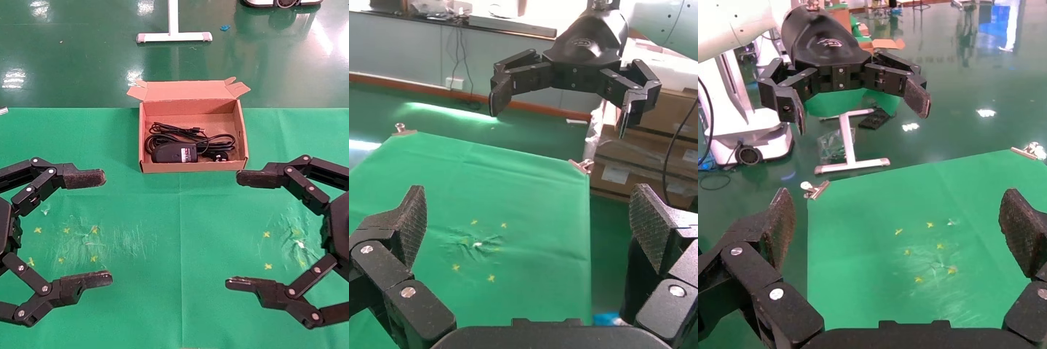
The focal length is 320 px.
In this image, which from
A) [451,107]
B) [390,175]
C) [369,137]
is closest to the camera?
[390,175]

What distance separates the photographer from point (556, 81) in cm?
33.6

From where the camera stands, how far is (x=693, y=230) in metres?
0.120

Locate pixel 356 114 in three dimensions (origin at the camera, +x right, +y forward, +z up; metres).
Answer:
(-1.412, 2.607, 0.508)

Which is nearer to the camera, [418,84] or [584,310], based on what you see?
[584,310]

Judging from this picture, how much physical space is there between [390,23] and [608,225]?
2.553 m

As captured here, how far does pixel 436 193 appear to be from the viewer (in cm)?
72.9

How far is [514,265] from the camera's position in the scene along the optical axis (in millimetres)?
573

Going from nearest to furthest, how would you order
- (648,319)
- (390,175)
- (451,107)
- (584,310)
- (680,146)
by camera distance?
(648,319) → (584,310) → (390,175) → (680,146) → (451,107)

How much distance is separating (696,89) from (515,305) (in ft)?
5.234

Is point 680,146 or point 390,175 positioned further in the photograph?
point 680,146

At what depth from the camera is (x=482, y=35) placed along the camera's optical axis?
2.728 meters

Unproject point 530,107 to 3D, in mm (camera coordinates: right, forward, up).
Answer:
(63, 3053, 638)

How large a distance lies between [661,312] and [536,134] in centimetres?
257.5

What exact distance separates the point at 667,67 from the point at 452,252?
1.510 m

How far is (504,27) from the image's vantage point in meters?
2.679

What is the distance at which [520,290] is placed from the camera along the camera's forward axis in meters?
0.529

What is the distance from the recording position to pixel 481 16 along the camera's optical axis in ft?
8.709

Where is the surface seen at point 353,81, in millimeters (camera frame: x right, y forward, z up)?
(-1715, 3112, 945)

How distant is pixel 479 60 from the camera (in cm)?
283.9

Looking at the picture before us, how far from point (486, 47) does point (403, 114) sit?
3.069 feet

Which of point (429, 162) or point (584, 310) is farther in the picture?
point (429, 162)

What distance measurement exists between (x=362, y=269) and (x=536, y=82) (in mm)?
270
